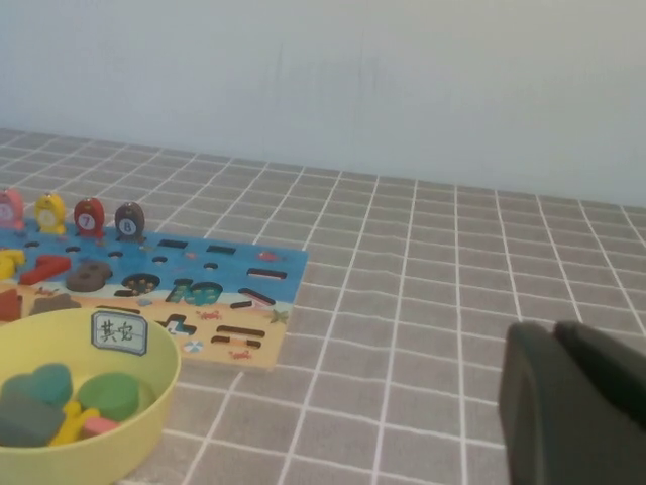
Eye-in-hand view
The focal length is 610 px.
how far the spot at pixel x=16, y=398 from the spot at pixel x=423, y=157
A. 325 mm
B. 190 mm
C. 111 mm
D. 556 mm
D.
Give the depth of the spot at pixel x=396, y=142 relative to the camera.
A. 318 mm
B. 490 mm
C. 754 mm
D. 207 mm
C.
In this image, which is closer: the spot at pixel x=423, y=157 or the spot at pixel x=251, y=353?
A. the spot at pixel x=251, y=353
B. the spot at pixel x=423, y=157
A.
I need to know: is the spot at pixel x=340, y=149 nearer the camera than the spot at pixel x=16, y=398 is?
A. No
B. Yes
A.
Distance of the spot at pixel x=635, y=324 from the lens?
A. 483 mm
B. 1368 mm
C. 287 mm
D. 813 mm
A.
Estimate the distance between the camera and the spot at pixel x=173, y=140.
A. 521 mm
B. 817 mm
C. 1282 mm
B.
